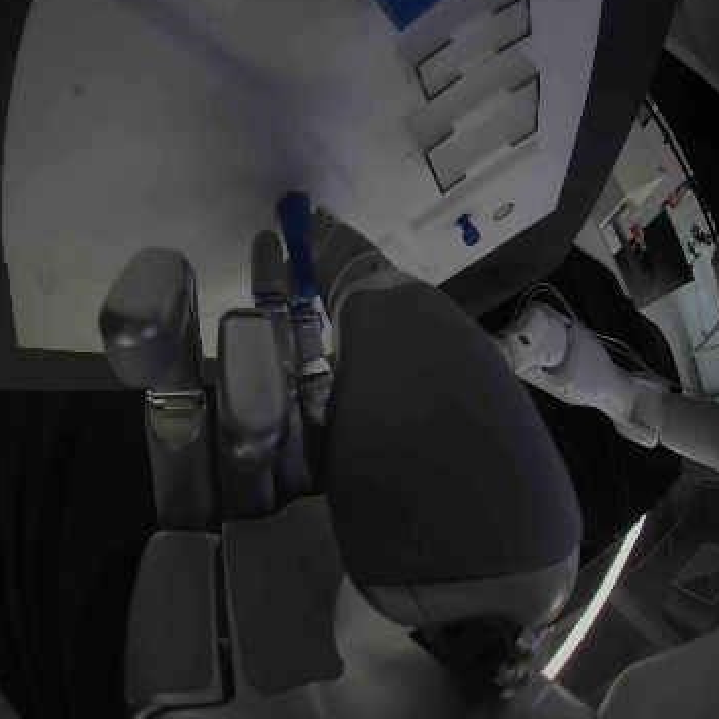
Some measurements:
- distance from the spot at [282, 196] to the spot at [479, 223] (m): 0.186
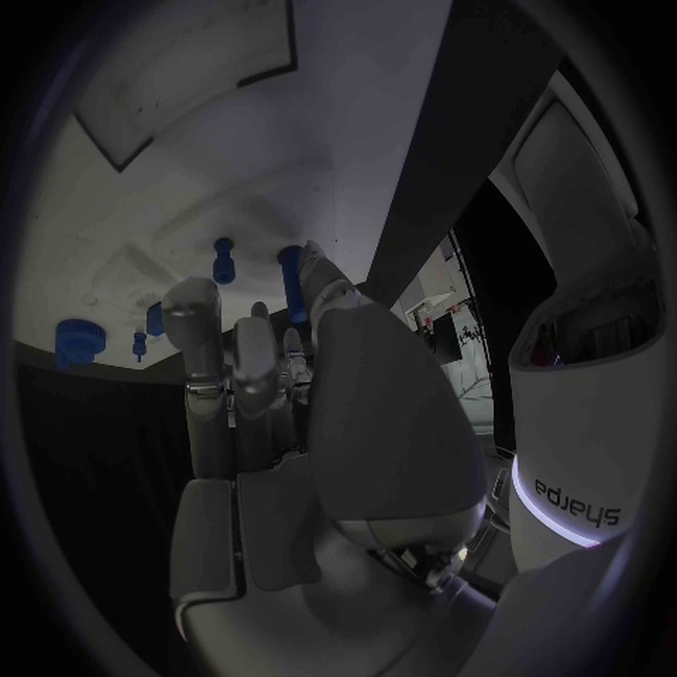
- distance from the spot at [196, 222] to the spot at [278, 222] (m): 0.048
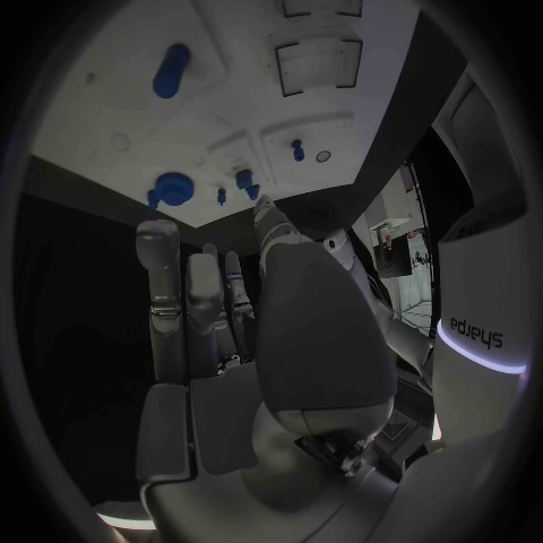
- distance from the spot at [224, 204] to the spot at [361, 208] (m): 0.407
